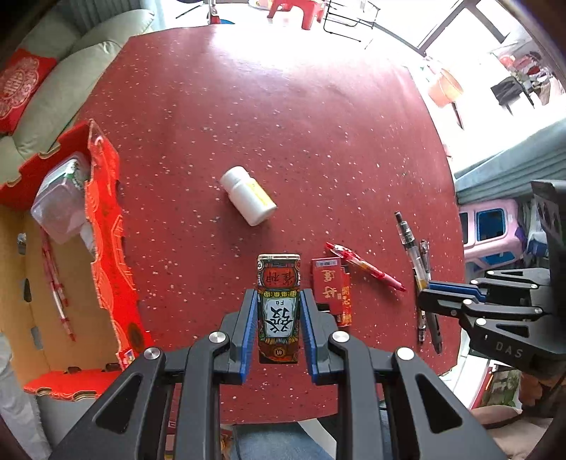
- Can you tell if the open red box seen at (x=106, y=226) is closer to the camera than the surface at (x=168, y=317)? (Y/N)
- Y.
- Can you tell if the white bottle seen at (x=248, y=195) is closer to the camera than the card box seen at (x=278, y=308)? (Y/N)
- N.
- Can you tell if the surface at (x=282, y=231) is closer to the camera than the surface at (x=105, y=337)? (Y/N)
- N.
